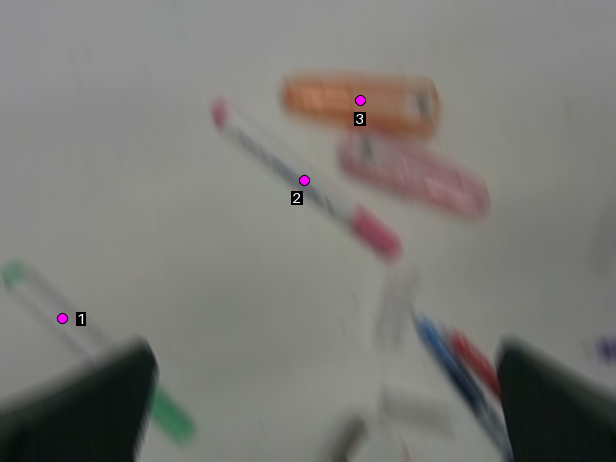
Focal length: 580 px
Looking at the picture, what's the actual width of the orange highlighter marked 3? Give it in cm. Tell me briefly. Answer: 2.5 centimeters wide.
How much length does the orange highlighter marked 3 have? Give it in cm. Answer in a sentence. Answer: I'd say 8.7 centimeters.
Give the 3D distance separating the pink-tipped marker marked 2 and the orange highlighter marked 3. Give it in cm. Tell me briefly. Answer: roughly 5.2 centimeters
